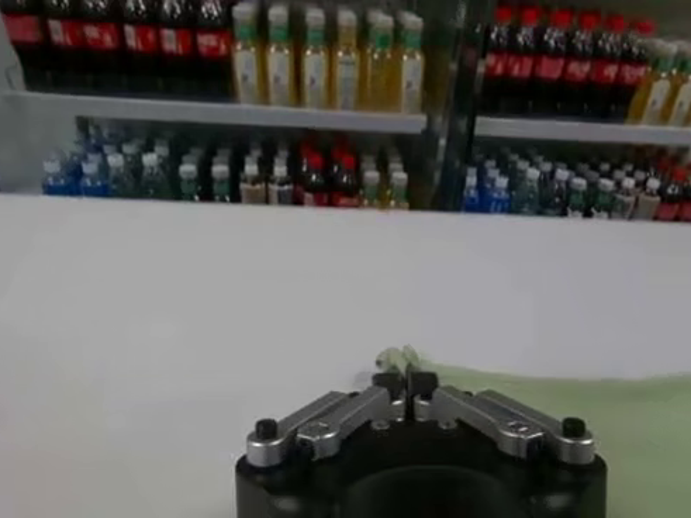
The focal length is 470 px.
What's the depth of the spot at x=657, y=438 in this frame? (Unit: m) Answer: It's roughly 0.214m from the lens.
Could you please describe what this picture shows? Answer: A black and silver gripper is at a piece of pale green fabric on a white surface, with shelves of colourful bottles behind it.
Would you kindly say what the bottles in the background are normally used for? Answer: They are normally used for holding drinks.
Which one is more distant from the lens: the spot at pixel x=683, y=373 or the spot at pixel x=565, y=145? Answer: I'd go with the spot at pixel x=565, y=145.
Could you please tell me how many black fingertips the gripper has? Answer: Two fingertips
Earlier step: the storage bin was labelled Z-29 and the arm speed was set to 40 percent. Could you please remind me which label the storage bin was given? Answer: The storage bin was labelled Z-29.
